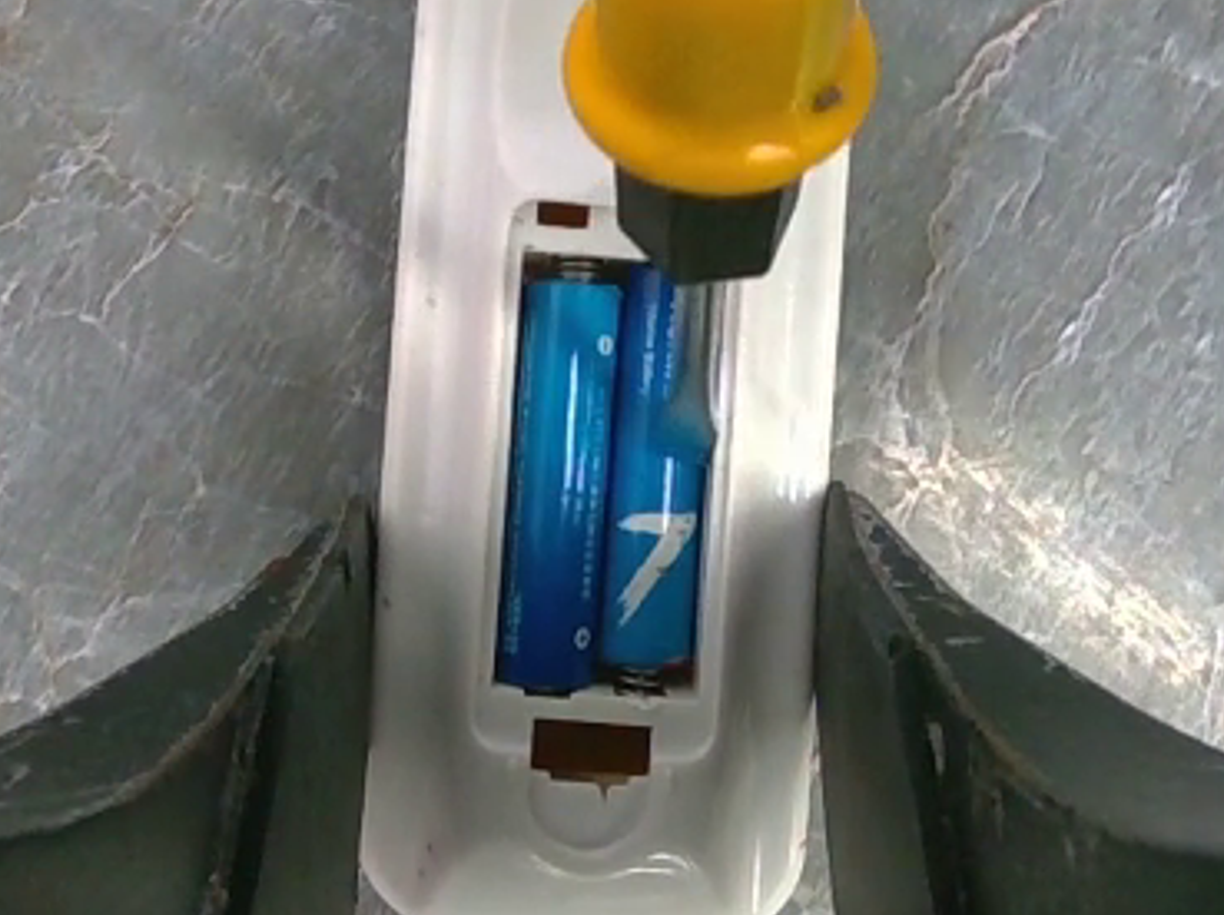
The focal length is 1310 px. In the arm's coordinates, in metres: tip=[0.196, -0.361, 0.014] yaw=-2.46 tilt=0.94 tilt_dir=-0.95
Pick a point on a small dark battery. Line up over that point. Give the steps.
Small dark battery: at (572, 306)
Where the gripper would land: (603, 537)
Offset right in the image: about -0.004 m
Offset up in the image: about 0.025 m
Image right, in the arm's axes = (cos(yaw), sin(yaw)) = (cos(-2.46), sin(-2.46)) = (-0.777, -0.630)
Image up, in the arm's axes = (-sin(yaw), cos(yaw)) = (0.630, -0.777)
Move = offset right * image right + offset up * image up = -0.004 * (-0.777, -0.630) + 0.025 * (0.630, -0.777) = (0.019, -0.017) m
New position = tip + move = (0.196, -0.361) + (0.019, -0.017) = (0.215, -0.378) m
Length of the move = sqrt(0.019^2 + (-0.017)^2) = 0.025 m
Already lined up (within 0.02 m)? 0.025 >= 0.02, so no
